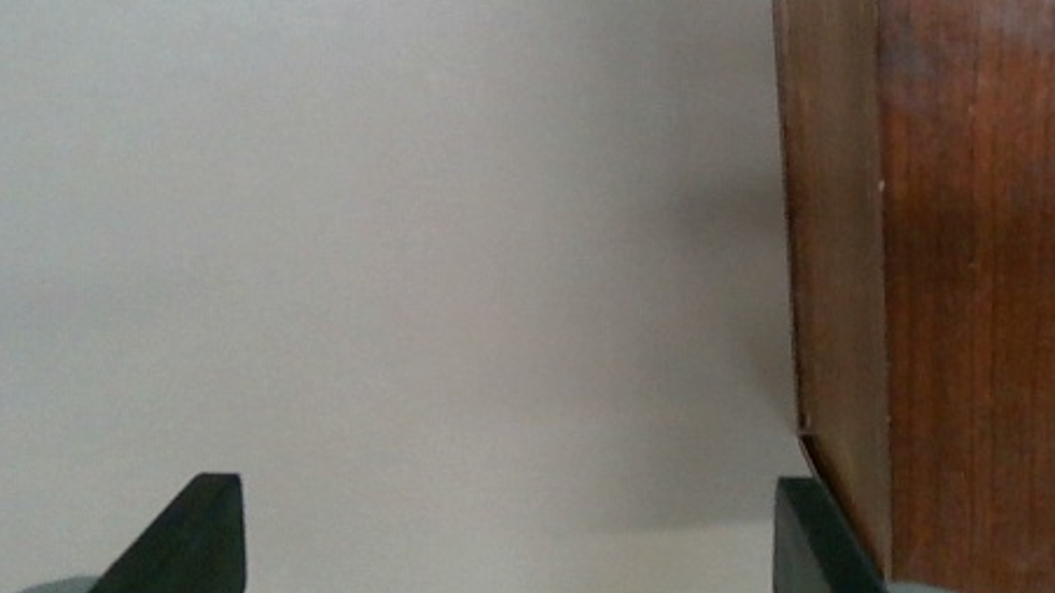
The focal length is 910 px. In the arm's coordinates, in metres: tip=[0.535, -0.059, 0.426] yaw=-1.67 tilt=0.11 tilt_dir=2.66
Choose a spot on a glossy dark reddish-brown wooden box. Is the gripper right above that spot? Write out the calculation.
Glossy dark reddish-brown wooden box: pixel (1042, 80)
Spot straight below the gripper: (576, 152)
Error right in the picture ≈ 0.194 m
Error up in the picture ≈ 0.060 m
Picture right, in the arm's axes = (cos(yaw), sin(yaw)) = (cos(-1.67), sin(-1.67)) = (-0.099, -0.995)
Picture up, in the arm's axes = (-sin(yaw), cos(yaw)) = (0.995, -0.099)
Move = error right × picture right + error up × picture up = 0.194 × (-0.099, -0.995) + 0.060 × (0.995, -0.099) = (0.040, -0.199) m
New position = tip + move = (0.535, -0.059) + (0.040, -0.199) = (0.575, -0.258) m
Distance to move = √(0.040² + (-0.199)²) = 0.203 m
Lined up (within 0.02 m)? 0.203 ≥ 0.02, so no
